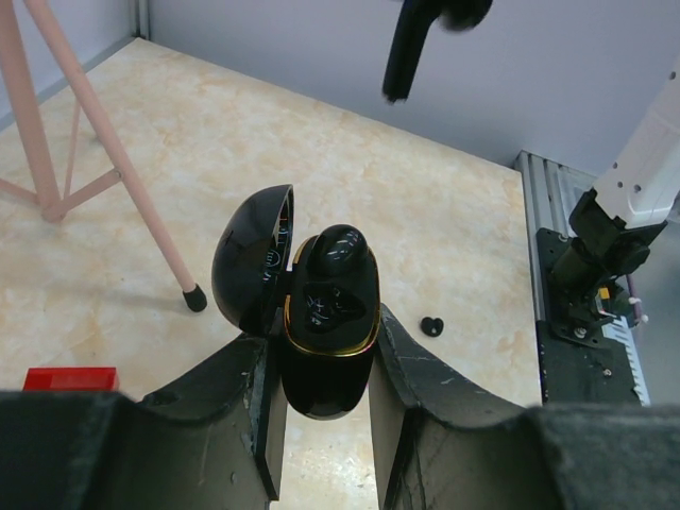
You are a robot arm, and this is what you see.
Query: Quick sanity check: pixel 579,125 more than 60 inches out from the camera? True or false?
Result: False.
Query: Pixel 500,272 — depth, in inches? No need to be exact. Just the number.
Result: 24
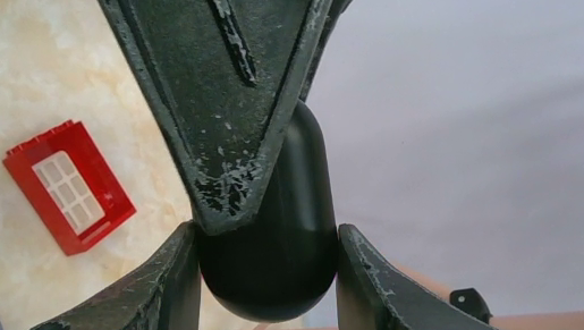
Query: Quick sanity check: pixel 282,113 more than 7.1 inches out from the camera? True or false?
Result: False.
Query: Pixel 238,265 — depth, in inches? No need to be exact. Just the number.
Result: 5
